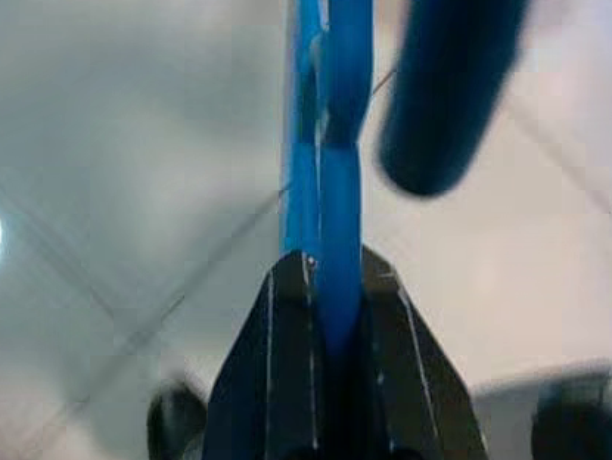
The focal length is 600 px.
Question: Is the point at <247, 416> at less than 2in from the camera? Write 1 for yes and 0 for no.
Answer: 0

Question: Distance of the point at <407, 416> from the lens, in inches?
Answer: 2.7

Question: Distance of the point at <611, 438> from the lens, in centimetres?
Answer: 32.7

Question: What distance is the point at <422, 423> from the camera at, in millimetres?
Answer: 69

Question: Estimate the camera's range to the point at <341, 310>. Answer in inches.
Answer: 3.2

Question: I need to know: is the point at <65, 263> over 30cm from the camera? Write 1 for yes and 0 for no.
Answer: 1

